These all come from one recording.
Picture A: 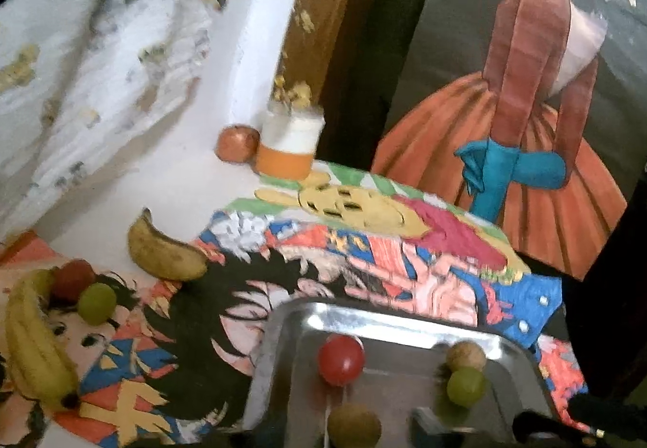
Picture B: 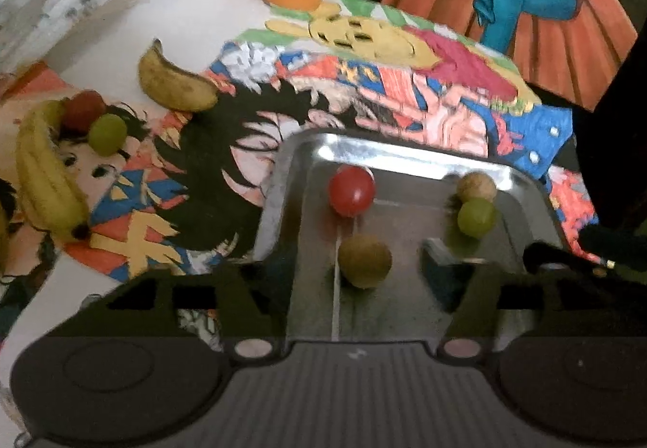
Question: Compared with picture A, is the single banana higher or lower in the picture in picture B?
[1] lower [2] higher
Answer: [2]

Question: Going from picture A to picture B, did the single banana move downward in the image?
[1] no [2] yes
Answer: [1]

